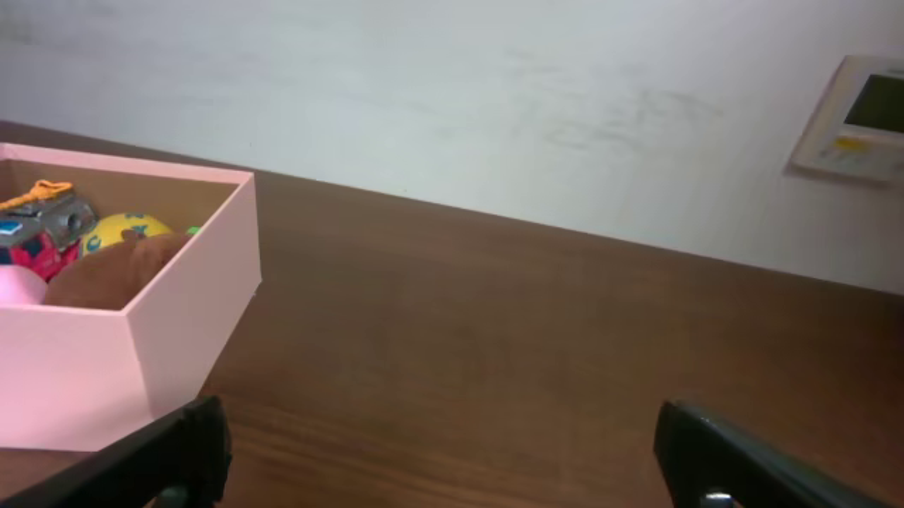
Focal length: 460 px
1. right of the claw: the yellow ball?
No
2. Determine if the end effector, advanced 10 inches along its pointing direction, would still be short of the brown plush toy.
No
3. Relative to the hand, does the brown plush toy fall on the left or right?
Left
